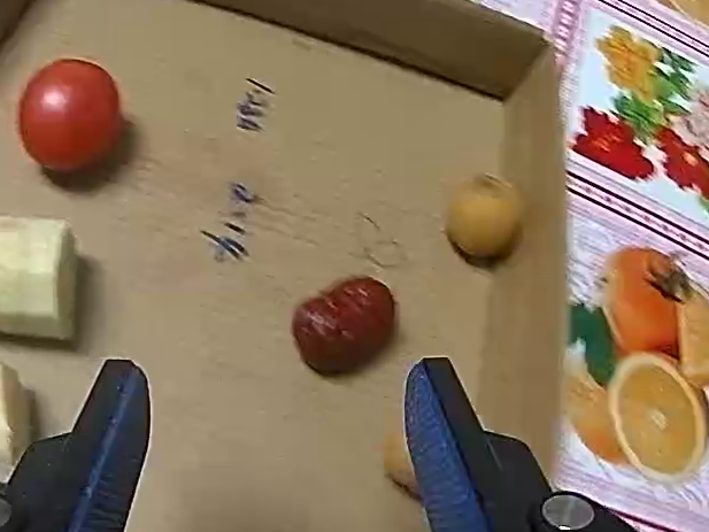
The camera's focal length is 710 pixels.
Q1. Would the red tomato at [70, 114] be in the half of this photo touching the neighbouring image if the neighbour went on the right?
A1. No.

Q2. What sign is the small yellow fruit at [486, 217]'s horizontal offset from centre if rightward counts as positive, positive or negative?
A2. Positive.

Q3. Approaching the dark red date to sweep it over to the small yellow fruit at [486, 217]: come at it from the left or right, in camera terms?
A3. Left.

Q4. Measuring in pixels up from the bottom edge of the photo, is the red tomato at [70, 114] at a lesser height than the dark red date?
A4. No.

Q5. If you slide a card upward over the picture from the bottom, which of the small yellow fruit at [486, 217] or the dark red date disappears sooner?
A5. The dark red date.

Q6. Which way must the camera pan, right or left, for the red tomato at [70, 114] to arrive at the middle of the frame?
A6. Left.

